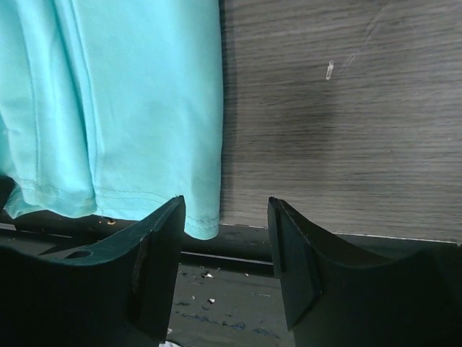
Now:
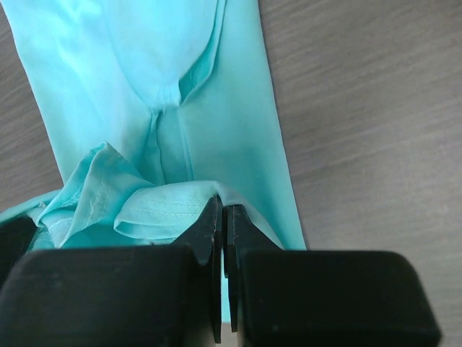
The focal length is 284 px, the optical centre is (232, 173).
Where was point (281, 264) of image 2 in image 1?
on the gripper
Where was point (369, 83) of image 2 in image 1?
out of view
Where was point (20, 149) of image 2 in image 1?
out of view
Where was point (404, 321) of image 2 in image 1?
on the gripper
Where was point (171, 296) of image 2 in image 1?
on the gripper
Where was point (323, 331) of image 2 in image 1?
on the gripper
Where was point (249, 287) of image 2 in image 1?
on the gripper
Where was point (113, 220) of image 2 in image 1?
out of view
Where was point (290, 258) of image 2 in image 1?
on the gripper
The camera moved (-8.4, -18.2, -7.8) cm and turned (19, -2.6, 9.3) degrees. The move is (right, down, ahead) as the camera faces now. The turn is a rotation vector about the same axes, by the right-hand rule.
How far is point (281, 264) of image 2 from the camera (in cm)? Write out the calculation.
Same point in image 1: it moves with the camera, so can't triangulate
Depth by eye ≈ 3.3 cm
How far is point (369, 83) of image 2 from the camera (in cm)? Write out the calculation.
Same point in image 1: out of view, so can't triangulate
Depth by eye ≈ 18.8 cm
